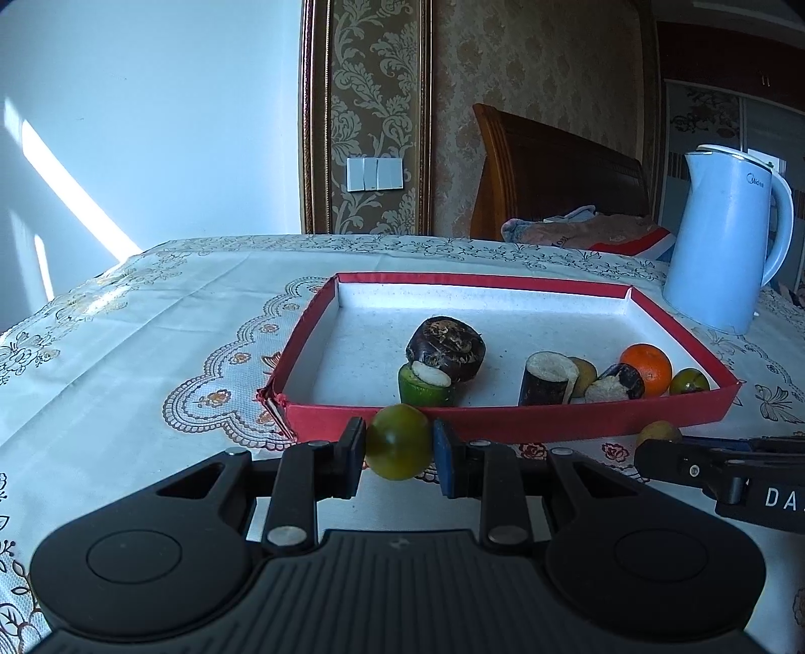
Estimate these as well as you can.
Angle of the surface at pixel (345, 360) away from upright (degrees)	88
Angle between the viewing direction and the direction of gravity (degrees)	63
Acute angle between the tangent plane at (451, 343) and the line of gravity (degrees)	65
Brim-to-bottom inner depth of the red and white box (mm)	32
